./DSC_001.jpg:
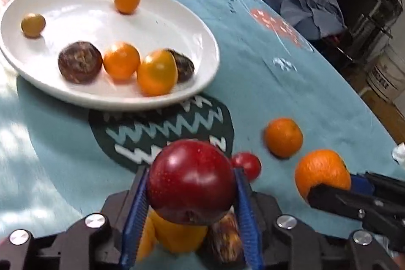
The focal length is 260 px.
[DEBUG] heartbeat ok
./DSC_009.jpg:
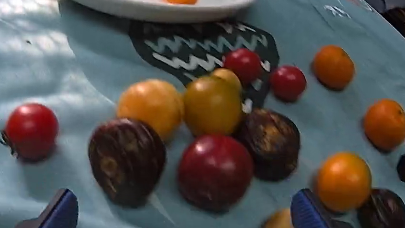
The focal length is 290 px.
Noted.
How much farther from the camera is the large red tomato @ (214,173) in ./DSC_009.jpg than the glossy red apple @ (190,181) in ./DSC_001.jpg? 3.7 cm.
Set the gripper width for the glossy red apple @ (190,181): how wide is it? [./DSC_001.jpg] Around 3.8 cm.
